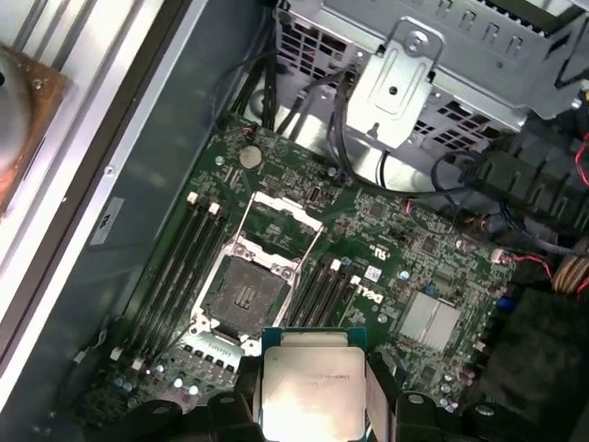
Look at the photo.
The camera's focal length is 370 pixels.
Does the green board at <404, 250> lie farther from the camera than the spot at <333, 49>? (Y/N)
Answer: Y.
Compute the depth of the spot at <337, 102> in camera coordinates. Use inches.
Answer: The spot at <337, 102> sits about 10.3 in away.
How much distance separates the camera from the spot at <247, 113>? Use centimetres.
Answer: About 34.5 cm.
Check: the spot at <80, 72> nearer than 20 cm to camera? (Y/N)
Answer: N.
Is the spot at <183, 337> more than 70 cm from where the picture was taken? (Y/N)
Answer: N.
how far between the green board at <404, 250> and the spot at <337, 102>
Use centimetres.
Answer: My estimate is 15.0 cm.
